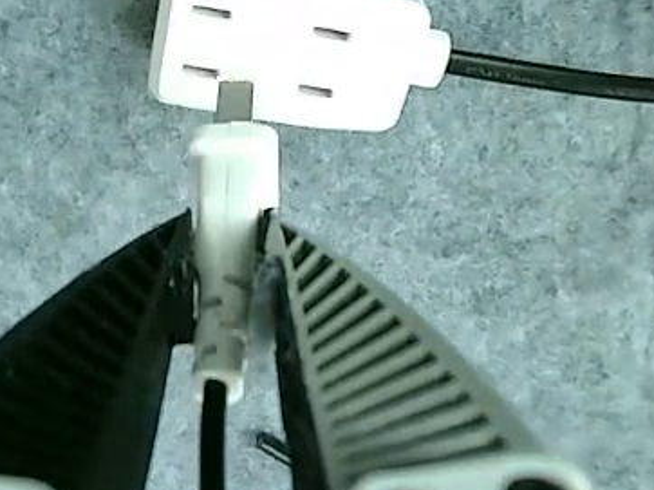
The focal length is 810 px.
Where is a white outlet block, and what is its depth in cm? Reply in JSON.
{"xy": [282, 53], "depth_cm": 14.9}
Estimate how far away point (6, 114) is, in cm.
17.7
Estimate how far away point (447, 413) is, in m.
0.088
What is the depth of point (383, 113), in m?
0.157
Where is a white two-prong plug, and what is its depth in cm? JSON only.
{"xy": [230, 192], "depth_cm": 12.9}
